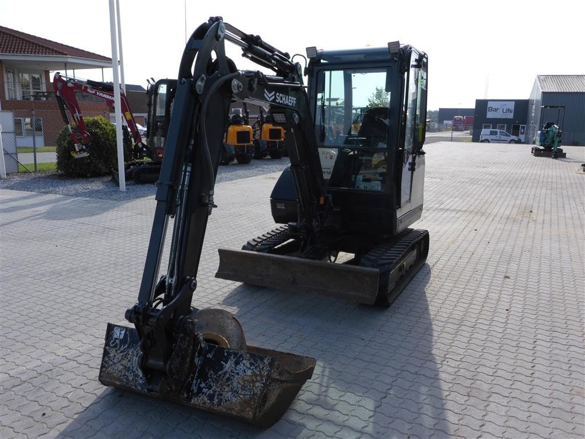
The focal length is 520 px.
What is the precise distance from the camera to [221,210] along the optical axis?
448 inches

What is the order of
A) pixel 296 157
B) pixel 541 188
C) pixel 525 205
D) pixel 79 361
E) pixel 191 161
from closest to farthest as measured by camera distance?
1. pixel 191 161
2. pixel 79 361
3. pixel 296 157
4. pixel 525 205
5. pixel 541 188

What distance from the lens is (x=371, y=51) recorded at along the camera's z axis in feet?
19.6

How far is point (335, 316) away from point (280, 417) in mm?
2019

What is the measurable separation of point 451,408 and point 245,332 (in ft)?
6.89

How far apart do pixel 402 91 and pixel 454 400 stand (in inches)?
131

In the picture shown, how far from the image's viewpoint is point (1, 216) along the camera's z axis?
1038 cm

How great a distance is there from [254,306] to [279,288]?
1.25ft

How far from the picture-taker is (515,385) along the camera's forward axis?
4.23 metres

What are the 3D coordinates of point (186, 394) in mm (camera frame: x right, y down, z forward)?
(-732, 1209, 3613)

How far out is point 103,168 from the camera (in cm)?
1578

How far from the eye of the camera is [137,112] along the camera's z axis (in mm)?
45469

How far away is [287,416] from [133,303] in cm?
277

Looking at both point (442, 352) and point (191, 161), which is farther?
point (442, 352)

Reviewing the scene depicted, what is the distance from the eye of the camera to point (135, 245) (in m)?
8.36

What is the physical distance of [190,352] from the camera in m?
3.57

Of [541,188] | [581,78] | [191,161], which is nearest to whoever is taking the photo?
[191,161]

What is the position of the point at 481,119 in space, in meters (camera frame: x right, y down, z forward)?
(19.91, -10.57, 55.16)

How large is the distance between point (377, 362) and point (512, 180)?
48.1 ft

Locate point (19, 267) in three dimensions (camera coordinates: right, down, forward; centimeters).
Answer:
(-374, 65, 718)

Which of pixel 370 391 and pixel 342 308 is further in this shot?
pixel 342 308

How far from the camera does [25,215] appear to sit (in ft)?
34.7
